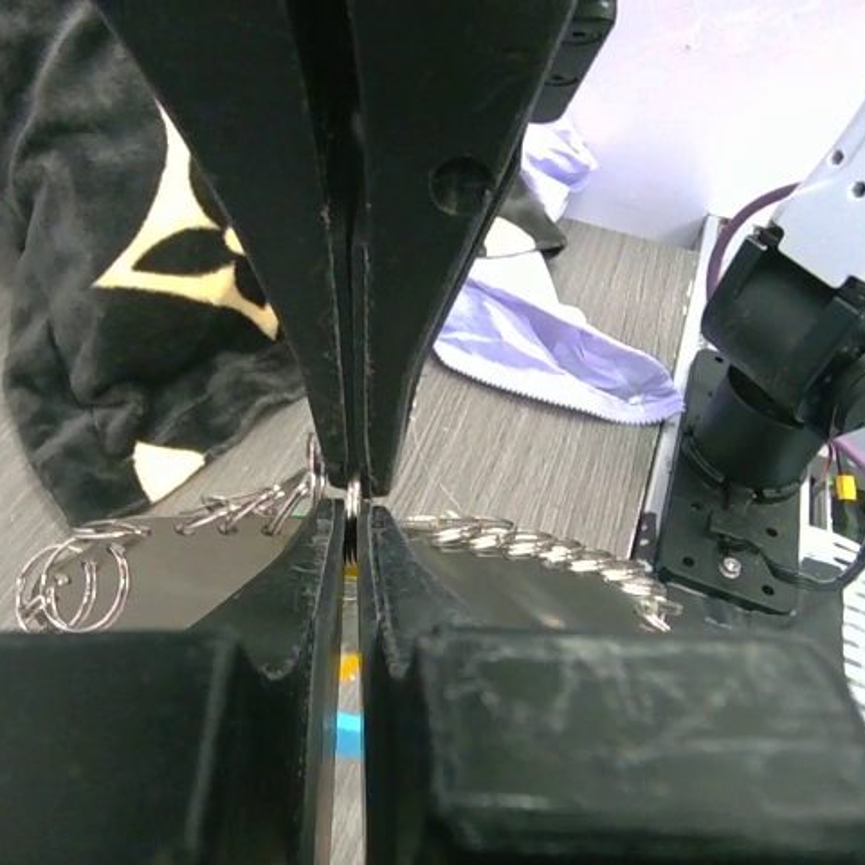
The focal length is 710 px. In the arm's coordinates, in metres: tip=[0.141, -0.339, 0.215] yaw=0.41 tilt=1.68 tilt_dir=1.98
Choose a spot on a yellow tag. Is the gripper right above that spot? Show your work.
Yellow tag: pixel (847, 487)
Going straight down, the gripper lands at: (346, 516)
Offset right in the picture ≈ 0.307 m
Offset up in the picture ≈ 0.186 m
Picture right, in the arm's axes = (cos(yaw), sin(yaw)) = (cos(0.41), sin(0.41)) = (0.917, 0.399)
Picture up, in the arm's axes = (-sin(yaw), cos(yaw)) = (-0.399, 0.917)
Move = offset right * picture right + offset up * picture up = 0.307 * (0.917, 0.399) + 0.186 * (-0.399, 0.917) = (0.207, 0.293) m
New position = tip + move = (0.141, -0.339) + (0.207, 0.293) = (0.348, -0.046) m
Length of the move = sqrt(0.207^2 + 0.293^2) = 0.359 m
Lined up (within 0.02 m)? 0.359 >= 0.02, so no
